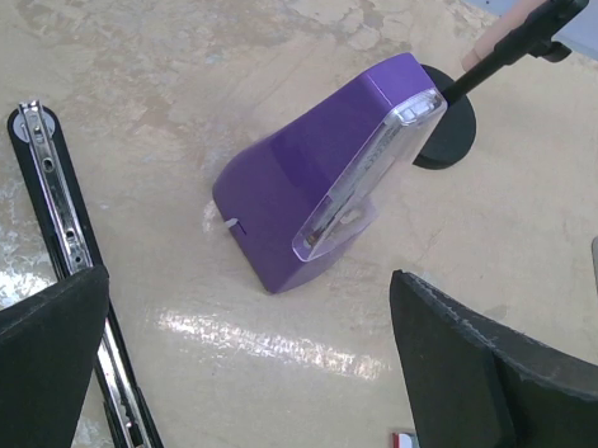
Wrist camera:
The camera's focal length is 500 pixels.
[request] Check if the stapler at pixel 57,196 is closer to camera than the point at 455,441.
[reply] no
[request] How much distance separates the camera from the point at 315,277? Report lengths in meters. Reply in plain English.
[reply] The point at 315,277 is at a depth of 0.41 m.
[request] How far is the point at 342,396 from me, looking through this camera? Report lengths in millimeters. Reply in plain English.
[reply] The point at 342,396 lies at roughly 398 mm from the camera.
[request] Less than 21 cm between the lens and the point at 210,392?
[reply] no
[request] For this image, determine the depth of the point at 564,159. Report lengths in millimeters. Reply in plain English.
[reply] From where the picture was taken, the point at 564,159 is about 577 mm away.
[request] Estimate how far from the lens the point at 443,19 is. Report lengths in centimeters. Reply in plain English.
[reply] From the viewpoint of this photo, the point at 443,19 is 57 cm away.
